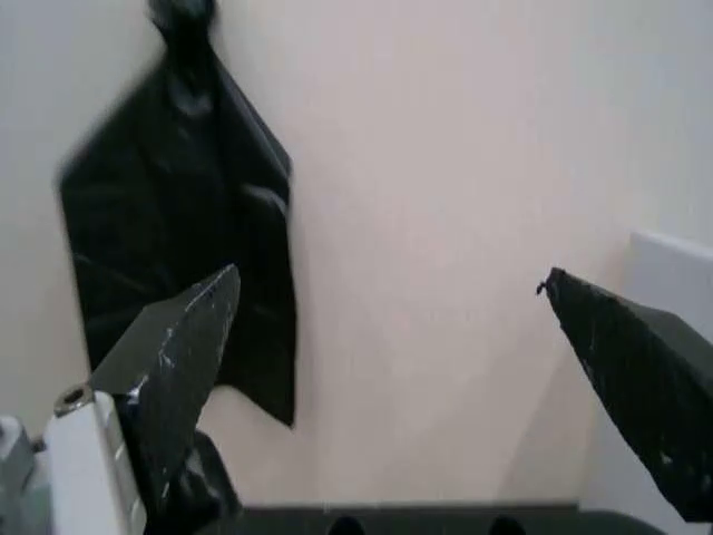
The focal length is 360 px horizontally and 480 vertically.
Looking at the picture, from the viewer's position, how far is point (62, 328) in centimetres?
50.1

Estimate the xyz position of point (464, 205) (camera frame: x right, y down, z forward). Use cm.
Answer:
(15.0, -6.5, 49.1)

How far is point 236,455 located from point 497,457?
412mm

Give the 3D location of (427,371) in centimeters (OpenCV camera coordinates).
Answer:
(10.9, 11.4, 53.8)

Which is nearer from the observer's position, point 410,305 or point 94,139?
point 94,139

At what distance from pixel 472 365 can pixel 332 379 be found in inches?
8.28

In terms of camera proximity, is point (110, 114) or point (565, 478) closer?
point (110, 114)

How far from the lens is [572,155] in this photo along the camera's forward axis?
48.2 centimetres

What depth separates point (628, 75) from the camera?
0.464 m

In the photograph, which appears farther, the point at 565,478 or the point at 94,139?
the point at 565,478

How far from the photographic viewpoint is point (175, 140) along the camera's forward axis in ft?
1.466

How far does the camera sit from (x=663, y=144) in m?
0.482

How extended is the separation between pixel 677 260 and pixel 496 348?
237mm

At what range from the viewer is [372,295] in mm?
513

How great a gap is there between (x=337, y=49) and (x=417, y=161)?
146 mm

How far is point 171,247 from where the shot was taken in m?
0.468

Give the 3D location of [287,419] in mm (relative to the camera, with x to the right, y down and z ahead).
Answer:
(-86, 145, 465)

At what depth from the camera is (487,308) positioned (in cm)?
52.0

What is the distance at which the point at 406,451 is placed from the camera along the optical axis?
0.563 meters

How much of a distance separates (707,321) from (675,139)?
191mm

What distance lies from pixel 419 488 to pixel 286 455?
0.710 ft
